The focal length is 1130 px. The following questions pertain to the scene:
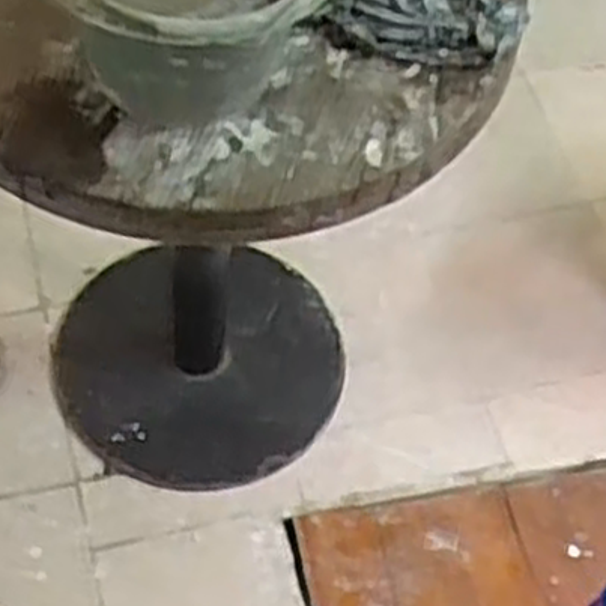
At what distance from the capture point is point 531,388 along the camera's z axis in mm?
1693

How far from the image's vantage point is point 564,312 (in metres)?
1.765

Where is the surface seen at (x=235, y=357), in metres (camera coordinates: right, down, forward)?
(-0.099, 0.079, 1.644)

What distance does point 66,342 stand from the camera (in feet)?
5.473

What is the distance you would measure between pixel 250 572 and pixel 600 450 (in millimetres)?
533

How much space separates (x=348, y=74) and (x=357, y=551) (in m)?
0.751

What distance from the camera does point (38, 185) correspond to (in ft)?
3.021

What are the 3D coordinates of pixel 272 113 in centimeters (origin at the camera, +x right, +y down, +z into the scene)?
(-2.6, -16.0, 96.2)

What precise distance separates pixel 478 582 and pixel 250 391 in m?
0.409

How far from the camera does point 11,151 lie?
2.950ft

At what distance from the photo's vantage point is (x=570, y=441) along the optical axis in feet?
5.378

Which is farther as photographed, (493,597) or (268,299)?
(268,299)

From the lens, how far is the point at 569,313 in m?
1.767

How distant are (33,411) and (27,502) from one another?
14.5cm

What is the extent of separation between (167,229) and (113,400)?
2.361 ft

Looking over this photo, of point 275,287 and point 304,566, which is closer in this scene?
point 304,566

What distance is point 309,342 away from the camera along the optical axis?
1.684 meters

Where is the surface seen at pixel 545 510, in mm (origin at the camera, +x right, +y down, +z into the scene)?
(336, 289, 1596)

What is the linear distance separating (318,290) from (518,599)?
1.758 feet

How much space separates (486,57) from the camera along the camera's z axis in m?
1.004

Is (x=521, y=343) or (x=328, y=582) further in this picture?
(x=521, y=343)
